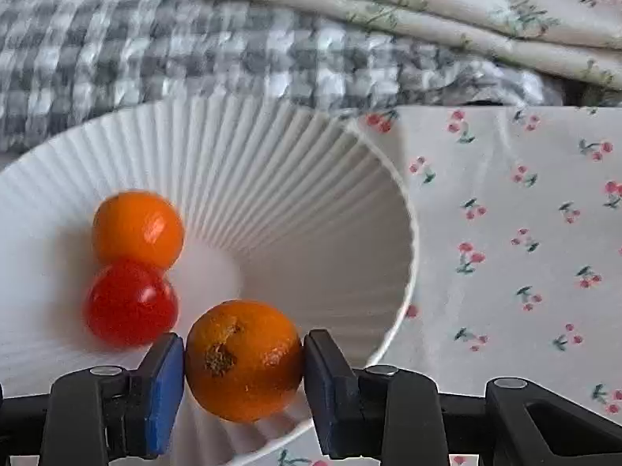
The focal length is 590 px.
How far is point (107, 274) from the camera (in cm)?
23.2
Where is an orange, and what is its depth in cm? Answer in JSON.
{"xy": [243, 359], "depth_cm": 12.8}
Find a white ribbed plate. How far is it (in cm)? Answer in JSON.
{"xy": [309, 171], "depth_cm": 27.4}
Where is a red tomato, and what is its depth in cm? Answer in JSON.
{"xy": [131, 304], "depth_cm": 22.5}
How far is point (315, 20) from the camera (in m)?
0.36
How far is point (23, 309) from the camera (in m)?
0.25
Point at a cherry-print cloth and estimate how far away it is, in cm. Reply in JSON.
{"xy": [600, 257], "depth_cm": 23.4}
